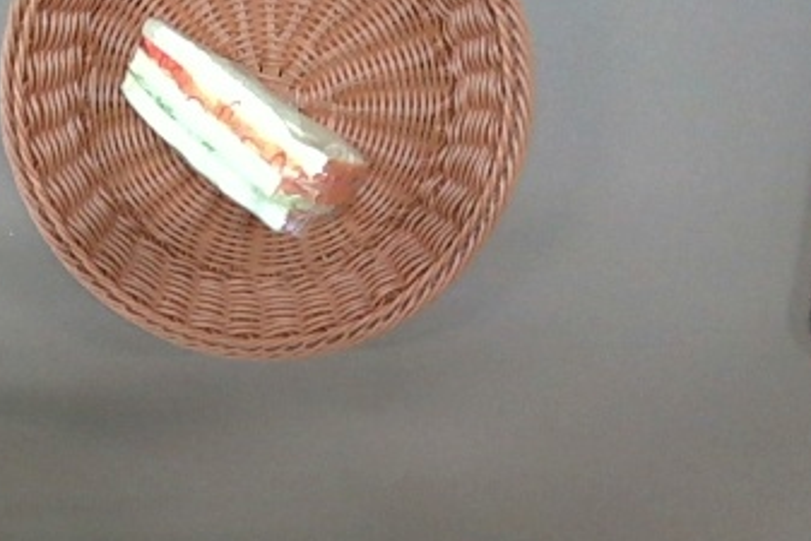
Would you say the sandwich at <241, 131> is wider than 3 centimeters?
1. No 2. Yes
2. Yes
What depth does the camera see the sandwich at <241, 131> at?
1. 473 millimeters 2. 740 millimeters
1. 473 millimeters
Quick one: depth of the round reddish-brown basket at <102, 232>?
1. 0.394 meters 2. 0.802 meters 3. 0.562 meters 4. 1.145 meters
3. 0.562 meters
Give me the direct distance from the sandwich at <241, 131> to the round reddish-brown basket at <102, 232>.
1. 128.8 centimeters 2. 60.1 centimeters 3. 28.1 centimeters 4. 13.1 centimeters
4. 13.1 centimeters
